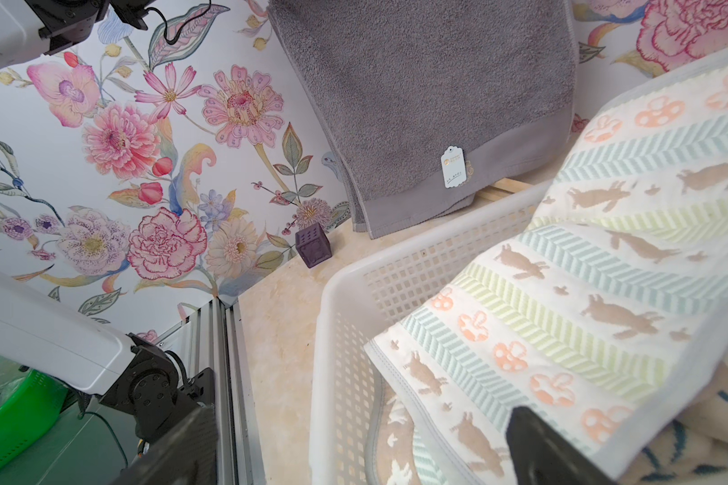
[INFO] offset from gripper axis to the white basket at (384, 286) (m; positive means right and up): (0.026, -0.108)
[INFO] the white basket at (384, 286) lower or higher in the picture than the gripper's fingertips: higher
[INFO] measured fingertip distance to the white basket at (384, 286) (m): 0.279
